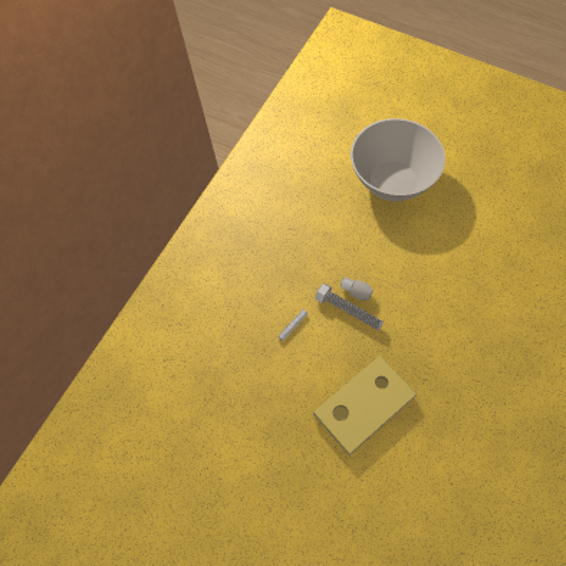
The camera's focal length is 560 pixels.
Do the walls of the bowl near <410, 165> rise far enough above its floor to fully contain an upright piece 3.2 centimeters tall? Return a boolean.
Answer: true
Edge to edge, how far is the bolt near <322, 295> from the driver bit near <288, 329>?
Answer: around 1.6 centimeters
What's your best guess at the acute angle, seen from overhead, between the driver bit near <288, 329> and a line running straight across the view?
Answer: around 48°
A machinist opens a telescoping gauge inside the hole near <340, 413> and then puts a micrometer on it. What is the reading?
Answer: around 1.6 centimeters
